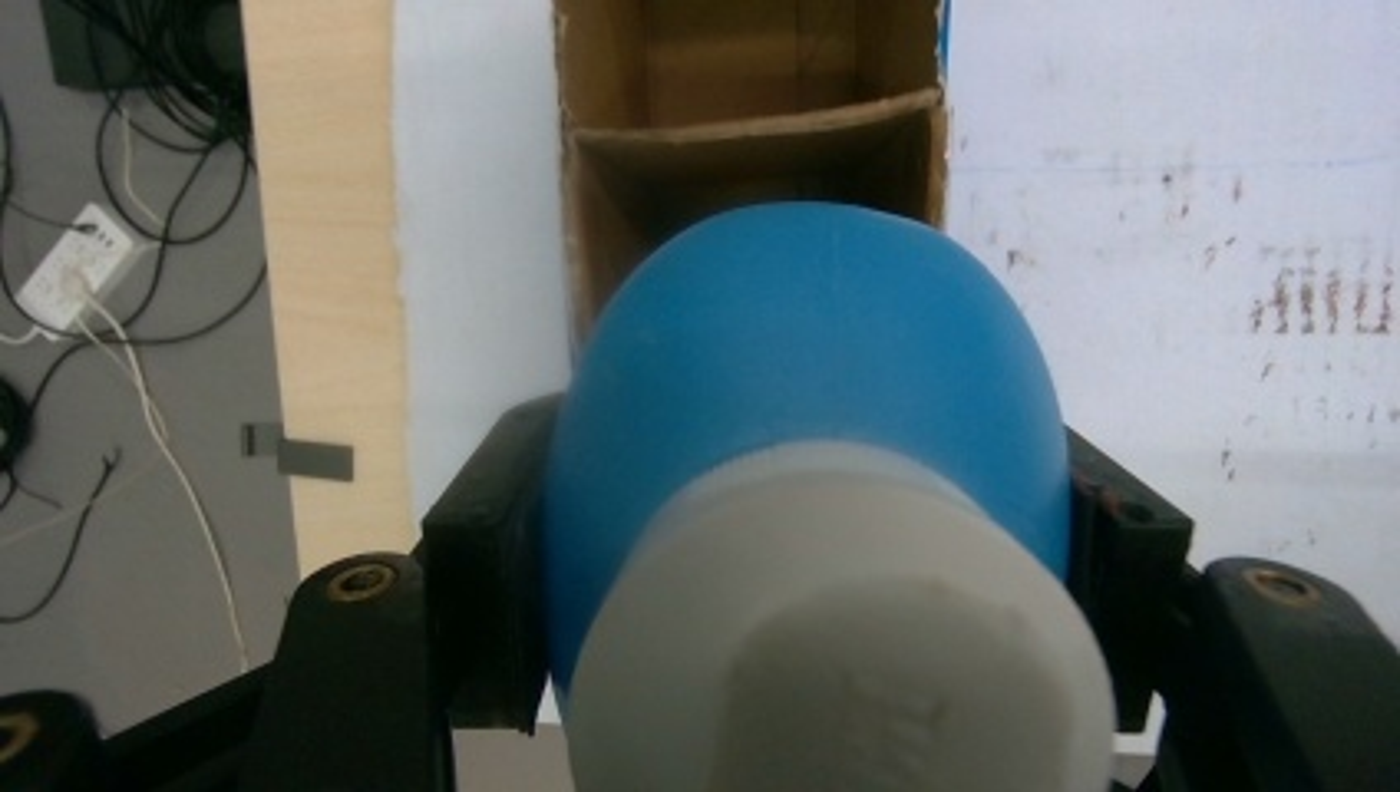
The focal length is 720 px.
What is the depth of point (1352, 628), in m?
0.063
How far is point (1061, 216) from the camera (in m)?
0.321
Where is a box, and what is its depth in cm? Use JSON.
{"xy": [741, 103], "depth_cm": 31.7}
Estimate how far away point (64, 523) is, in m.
1.260
